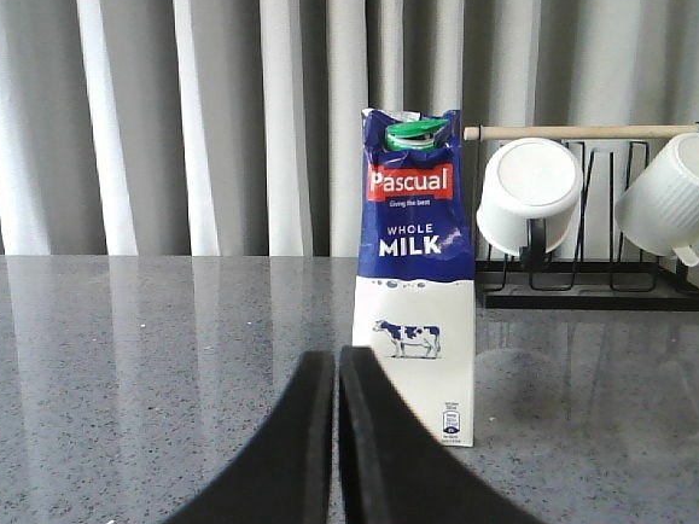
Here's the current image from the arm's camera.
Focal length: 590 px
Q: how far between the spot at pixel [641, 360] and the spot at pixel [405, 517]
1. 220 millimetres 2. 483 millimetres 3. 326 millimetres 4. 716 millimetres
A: 2
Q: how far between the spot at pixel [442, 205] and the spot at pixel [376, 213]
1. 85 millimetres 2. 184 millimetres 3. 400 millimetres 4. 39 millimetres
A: 4
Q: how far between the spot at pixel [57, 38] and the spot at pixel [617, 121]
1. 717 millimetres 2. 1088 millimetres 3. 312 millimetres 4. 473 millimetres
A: 1
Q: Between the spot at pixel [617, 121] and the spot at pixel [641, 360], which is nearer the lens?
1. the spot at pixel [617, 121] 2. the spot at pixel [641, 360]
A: 2
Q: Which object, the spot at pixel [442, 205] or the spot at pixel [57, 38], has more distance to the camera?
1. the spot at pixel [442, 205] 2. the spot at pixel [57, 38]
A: 2
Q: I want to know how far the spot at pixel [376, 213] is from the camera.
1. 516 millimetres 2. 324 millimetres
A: 2
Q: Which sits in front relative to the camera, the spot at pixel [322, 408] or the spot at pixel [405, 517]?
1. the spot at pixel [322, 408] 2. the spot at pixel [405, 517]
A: 2
